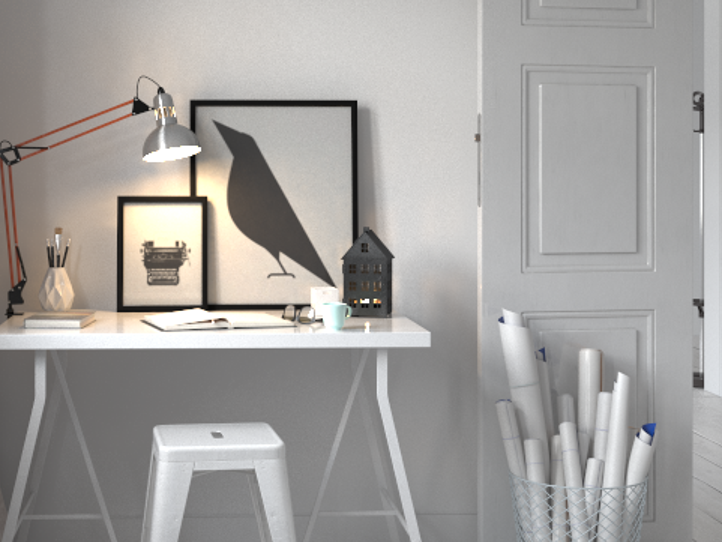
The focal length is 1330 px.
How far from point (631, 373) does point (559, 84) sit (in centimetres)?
88

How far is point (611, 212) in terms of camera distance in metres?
3.98

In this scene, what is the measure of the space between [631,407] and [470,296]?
0.57 meters

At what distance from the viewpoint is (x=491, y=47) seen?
3.84 meters

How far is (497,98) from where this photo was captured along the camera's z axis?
3.86m

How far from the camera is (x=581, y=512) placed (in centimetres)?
359

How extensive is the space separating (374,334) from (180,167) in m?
0.93

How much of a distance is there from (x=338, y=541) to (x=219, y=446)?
3.33 feet

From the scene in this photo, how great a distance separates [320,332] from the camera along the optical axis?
3.31m

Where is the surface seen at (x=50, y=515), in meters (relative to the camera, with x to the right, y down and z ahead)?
(-0.84, 0.66, 3.58)

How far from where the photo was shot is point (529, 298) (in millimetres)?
3925

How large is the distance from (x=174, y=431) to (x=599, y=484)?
1197 millimetres

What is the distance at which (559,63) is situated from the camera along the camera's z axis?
391 cm

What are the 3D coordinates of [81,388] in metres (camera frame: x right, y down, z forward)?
(-0.82, 0.35, 3.91)

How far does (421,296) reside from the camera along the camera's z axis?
4.02 m

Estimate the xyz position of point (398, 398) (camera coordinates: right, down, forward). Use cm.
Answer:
(11, 38, 404)

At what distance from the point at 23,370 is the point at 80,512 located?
455 mm

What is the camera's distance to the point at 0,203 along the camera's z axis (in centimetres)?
384
